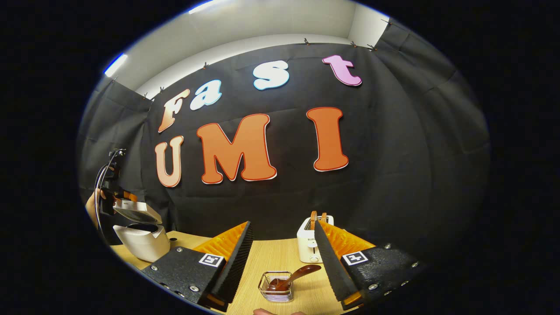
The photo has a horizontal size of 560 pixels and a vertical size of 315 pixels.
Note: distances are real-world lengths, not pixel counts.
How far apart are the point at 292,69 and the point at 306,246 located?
2.901 ft

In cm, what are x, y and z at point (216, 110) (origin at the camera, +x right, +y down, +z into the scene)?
(-32.1, -28.3, 59.4)

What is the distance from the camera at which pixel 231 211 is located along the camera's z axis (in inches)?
23.01

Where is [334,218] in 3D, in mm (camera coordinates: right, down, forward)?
(252, 309, 578)

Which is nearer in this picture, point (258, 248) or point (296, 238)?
point (258, 248)

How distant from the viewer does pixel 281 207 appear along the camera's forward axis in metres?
0.571

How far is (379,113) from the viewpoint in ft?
1.758

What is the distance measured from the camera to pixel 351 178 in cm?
55.8

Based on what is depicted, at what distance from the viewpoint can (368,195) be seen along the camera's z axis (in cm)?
54.6

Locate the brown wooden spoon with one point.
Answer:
(292, 278)

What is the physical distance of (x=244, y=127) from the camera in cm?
56.2

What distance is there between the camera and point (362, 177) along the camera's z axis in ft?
1.823

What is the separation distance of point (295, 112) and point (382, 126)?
43.1cm

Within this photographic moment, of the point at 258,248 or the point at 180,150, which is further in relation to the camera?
the point at 180,150

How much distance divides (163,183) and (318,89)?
1.033 metres

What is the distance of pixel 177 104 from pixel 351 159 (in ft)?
3.469

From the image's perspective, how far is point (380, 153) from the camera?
528 millimetres
